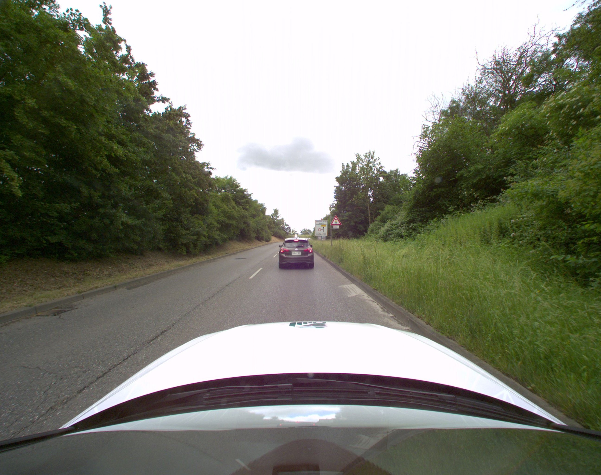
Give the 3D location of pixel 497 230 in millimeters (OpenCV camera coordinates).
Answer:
(6450, -193, 7542)

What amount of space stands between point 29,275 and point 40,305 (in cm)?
273

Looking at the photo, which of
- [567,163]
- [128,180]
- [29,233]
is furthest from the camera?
[128,180]

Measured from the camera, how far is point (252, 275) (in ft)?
29.9

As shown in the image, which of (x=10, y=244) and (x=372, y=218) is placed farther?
(x=372, y=218)

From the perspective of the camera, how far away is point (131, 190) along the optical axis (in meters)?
9.16

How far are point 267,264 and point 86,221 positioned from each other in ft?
24.9

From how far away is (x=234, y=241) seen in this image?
98.4 feet

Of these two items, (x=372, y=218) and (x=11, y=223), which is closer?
(x=11, y=223)

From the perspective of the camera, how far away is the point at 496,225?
24.9 ft

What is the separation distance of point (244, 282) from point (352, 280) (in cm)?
370

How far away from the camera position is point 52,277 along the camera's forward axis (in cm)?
676

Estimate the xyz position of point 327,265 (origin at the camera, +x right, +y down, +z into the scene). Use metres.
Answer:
(1.24, 1.56, 12.02)

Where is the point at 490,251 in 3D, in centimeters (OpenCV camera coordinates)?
(521, 42, 632)

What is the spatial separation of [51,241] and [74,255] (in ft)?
4.21

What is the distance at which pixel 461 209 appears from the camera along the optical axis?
16.4 m

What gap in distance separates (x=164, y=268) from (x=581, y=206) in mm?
12311

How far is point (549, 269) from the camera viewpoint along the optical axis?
4584 mm

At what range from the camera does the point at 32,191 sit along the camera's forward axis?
22.8 ft

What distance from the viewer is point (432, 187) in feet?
58.7

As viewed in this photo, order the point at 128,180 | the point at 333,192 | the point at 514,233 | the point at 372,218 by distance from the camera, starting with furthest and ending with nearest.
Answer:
the point at 333,192, the point at 372,218, the point at 128,180, the point at 514,233

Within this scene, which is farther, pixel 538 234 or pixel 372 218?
pixel 372 218

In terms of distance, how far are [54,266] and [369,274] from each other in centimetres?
1002
